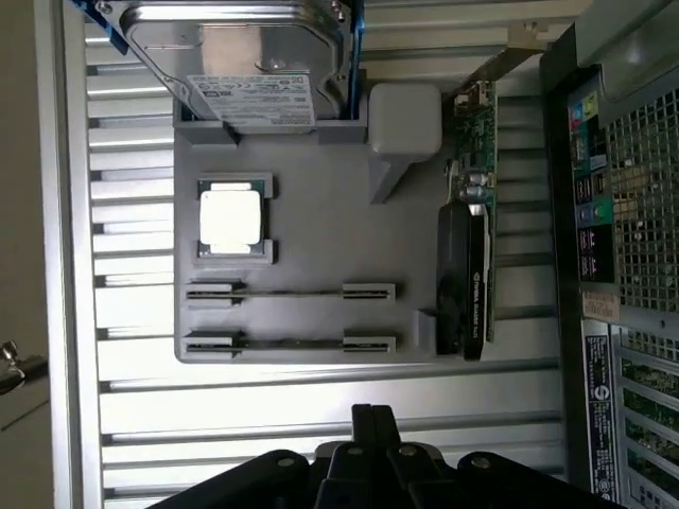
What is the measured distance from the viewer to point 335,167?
0.306 meters

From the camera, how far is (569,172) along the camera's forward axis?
295 millimetres

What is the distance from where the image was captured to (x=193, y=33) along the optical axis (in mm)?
173

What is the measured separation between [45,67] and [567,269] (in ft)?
1.360

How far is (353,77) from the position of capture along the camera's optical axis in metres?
0.229

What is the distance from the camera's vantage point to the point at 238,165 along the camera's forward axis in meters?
0.306

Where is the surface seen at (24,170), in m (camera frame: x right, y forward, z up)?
(-0.887, 1.167, 0.253)

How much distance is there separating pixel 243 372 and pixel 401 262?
14.3 cm

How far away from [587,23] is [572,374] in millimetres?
229

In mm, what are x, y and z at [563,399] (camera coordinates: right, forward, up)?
(161, 295, -100)

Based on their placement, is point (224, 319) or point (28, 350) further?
point (28, 350)

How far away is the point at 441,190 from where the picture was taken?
30.4cm

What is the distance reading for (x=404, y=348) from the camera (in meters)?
0.303

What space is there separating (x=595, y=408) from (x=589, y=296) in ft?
0.268

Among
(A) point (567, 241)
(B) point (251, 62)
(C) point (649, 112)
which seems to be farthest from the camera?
(A) point (567, 241)

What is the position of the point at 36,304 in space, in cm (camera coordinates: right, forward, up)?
(-84.0, 114.8, -12.6)

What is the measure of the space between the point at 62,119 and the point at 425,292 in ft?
1.009

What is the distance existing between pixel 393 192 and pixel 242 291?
0.131m

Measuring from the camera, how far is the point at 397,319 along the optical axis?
11.93 inches

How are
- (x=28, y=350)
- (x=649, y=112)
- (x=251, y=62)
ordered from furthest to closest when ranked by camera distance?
(x=28, y=350)
(x=649, y=112)
(x=251, y=62)

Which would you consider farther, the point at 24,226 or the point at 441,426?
the point at 24,226

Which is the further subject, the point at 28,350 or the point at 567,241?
the point at 28,350

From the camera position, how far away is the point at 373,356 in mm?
302
